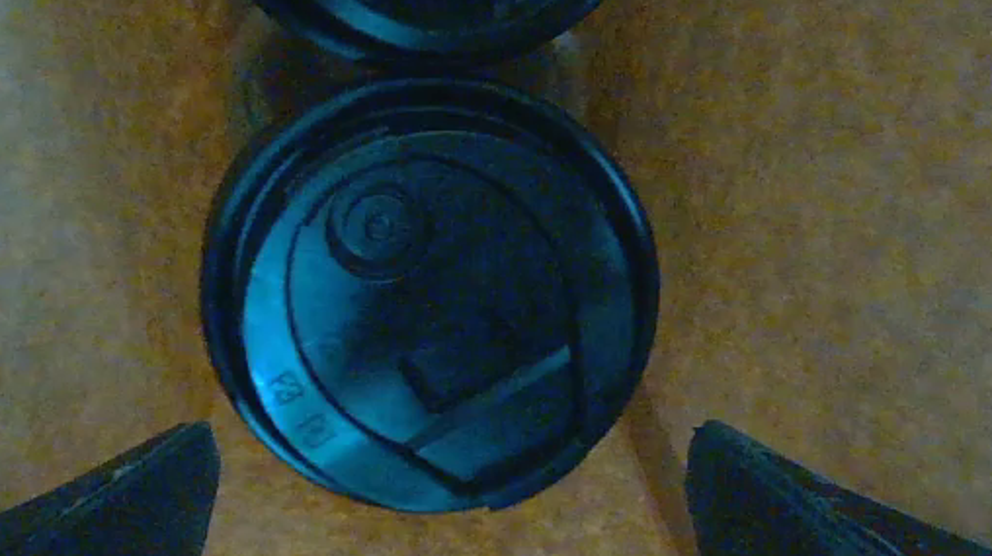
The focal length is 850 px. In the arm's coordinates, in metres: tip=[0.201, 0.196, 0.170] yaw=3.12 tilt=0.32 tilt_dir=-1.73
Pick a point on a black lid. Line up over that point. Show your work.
Black lid: at (428, 270)
Spot straight below the gripper: (445, 413)
Gap right in the image ≈ -0.002 m
Gap up in the image ≈ 0.026 m
Image right, in the arm's axes = (cos(yaw), sin(yaw)) = (cos(3.12), sin(3.12)) = (-1.000, 0.022)
Image up, in the arm's axes = (-sin(yaw), cos(yaw)) = (-0.022, -1.000)
Move = gap right · image right + gap up · image up = -0.002 · (-1.000, 0.022) + 0.026 · (-0.022, -1.000) = (0.001, -0.026) m
Target = tip + move = (0.201, 0.196) + (0.001, -0.026) = (0.202, 0.170) m
Length of the move = √(0.001² + (-0.026)²) = 0.026 m
Lined up to begin with (within 0.02 m)? 0.026 ≥ 0.02, so no
